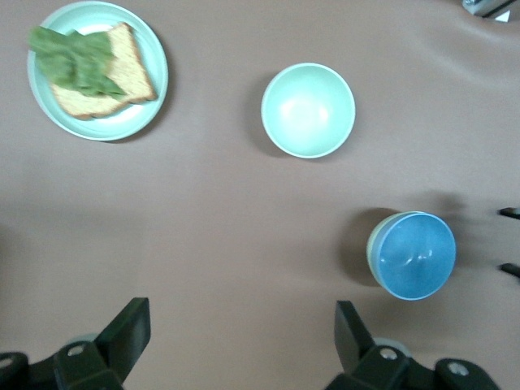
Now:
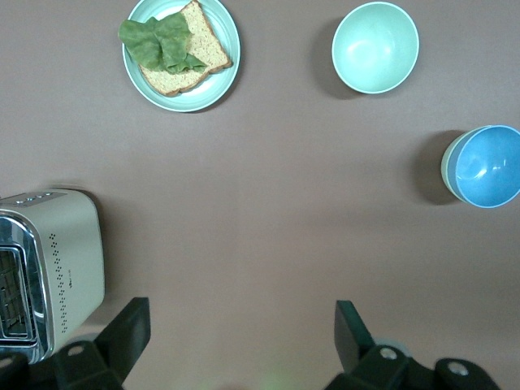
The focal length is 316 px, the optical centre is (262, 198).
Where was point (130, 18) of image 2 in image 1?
[47, 25]
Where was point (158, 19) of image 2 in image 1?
[83, 33]
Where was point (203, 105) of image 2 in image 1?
[116, 135]
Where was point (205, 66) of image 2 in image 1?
[124, 94]
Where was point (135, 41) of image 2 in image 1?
[44, 52]
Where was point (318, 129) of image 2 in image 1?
[242, 184]
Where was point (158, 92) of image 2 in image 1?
[67, 112]
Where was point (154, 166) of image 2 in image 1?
[49, 193]
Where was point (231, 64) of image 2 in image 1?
[156, 98]
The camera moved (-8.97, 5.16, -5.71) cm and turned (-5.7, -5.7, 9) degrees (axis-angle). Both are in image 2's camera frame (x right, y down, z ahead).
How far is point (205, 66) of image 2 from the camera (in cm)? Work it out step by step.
In image 1: (124, 94)
Lens distortion: small
Without the rotation = (124, 94) rotated by (5.7, 5.7, -9) degrees = (139, 84)
Shift in x = 139 − 205 = -66 px
Pixels from centre = 139 − 262 = -123 px
Depth = (focal length × move right − pixels from centre × move ahead) / shift = (316 × (-8.97) − (-123) × (-5.71)) / (-66) = (-2834.52 − 702.33) / (-66) = -3536.85 / (-66) = 53.6 cm
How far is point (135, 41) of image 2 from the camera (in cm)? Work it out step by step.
In image 1: (44, 52)
Lens distortion: small
Without the rotation = (44, 52) rotated by (5.7, 5.7, -9) degrees = (57, 57)
Shift in x = 57 − 135 = -78 px
Pixels from centre = 57 − 262 = -205 px
Depth = (focal length × move right − pixels from centre × move ahead) / shift = (316 × (-8.97) − (-205) × (-5.71)) / (-78) = (-2834.52 − 1170.55) / (-78) = -4005.07 / (-78) = 51.3 cm
